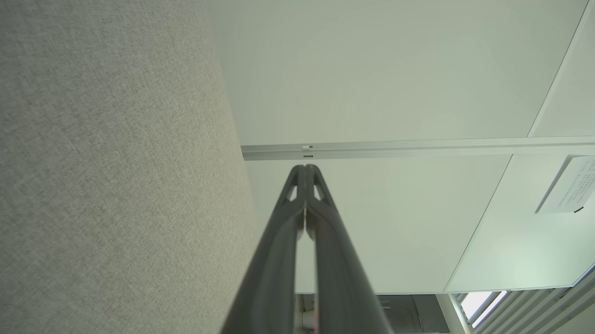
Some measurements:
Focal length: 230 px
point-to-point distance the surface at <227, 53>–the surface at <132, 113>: 52.8cm.
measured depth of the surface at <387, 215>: 89.6cm.
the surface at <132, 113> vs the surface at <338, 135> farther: The surface at <338, 135>.
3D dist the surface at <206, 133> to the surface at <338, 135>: 51.3cm.
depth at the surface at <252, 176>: 87.5cm.
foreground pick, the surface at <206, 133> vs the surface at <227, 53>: The surface at <206, 133>.
